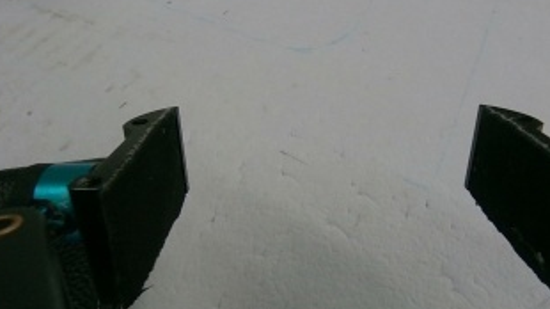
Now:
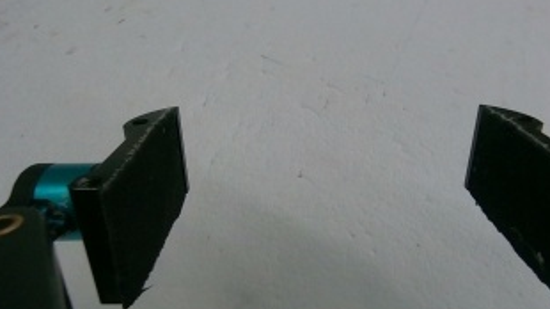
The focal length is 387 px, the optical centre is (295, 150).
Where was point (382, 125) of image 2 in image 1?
[427, 251]
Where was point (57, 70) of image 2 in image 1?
hidden
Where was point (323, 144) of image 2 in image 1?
[355, 281]
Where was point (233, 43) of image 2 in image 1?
[248, 133]
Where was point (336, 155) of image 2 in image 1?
[371, 297]
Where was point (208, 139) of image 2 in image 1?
[216, 272]
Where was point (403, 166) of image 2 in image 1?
out of view
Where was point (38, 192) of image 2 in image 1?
on the gripper
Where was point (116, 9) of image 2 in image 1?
[118, 89]
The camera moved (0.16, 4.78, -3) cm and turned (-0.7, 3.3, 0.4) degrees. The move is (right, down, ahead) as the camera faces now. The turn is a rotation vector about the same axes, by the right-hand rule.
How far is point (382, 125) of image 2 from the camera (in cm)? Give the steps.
Same point in image 1: (427, 251)
Lens distortion: small
Without the rotation = (427, 251) rotated by (0.7, -3.3, -0.4) degrees = (403, 243)
Shift in y = 243 - 125 = 118 px
Pixels from centre = 243 - 150 = 93 px
Depth = (focal length * move down - pixels from centre * move ahead) / shift = (387 * 4.78 - 93 * (-3)) / 118 = (1849.86 - (-279)) / 118 = 2128.86 / 118 = 18.0 cm
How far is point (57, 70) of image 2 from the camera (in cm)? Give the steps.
Same point in image 1: hidden, so can't triangulate
Depth ≈ 18.8 cm
